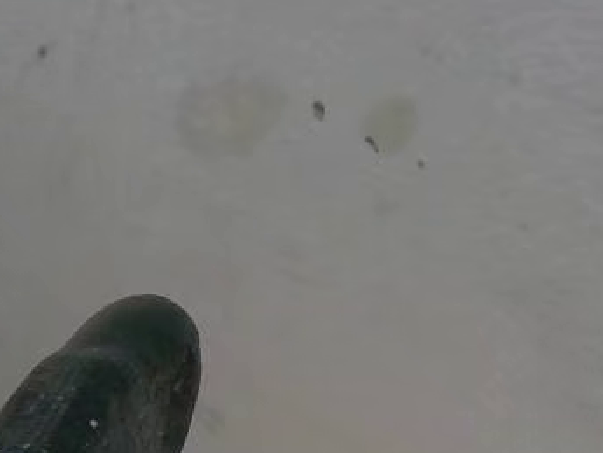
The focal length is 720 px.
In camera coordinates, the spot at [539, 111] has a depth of 27.9 cm.
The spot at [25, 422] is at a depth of 6.8 cm.
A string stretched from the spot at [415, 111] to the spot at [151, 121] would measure 18.0 cm.
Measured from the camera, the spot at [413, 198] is 32.0 cm away.
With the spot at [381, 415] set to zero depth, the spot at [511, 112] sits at -5.2 cm.
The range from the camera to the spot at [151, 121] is 43.2 cm.
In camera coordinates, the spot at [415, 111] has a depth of 31.6 cm.
